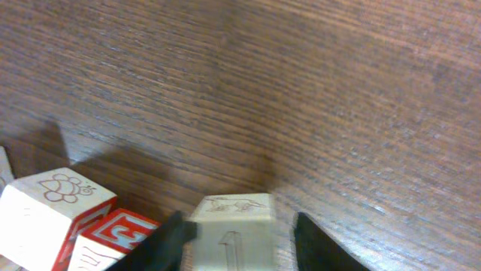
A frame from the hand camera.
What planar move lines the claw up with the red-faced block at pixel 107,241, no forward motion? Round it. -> left by 5 centimeters; down by 1 centimeter
